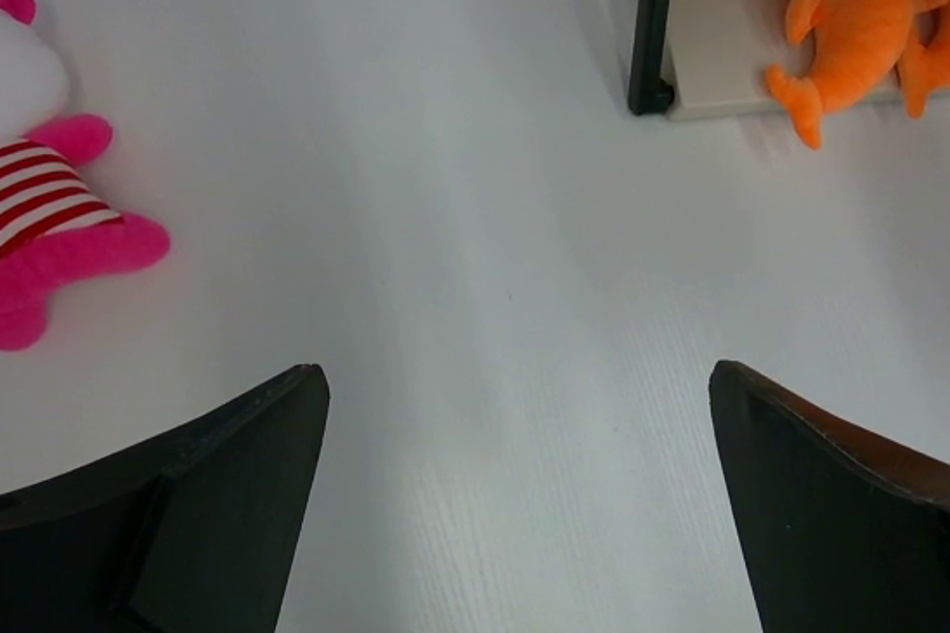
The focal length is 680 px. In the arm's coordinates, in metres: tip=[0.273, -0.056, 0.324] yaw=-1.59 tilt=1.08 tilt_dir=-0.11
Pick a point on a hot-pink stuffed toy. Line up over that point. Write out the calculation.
Hot-pink stuffed toy: pixel (30, 233)
Going straight down, the gripper lands at: (443, 413)
Gap right in the picture ≈ -0.223 m
Gap up in the picture ≈ 0.089 m
Picture right, in the arm's axes = (cos(yaw), sin(yaw)) = (cos(-1.59), sin(-1.59)) = (-0.019, -1.000)
Picture up, in the arm's axes = (-sin(yaw), cos(yaw)) = (1.000, -0.019)
Move = gap right * picture right + gap up * picture up = -0.223 * (-0.019, -1.000) + 0.089 * (1.000, -0.019) = (0.093, 0.221) m
Goal = tip + move = (0.273, -0.056) + (0.093, 0.221) = (0.366, 0.165) m
Length of the move = sqrt(0.093^2 + 0.221^2) = 0.240 m
Lined up already (within 0.02 m)? 0.240 >= 0.02, so no
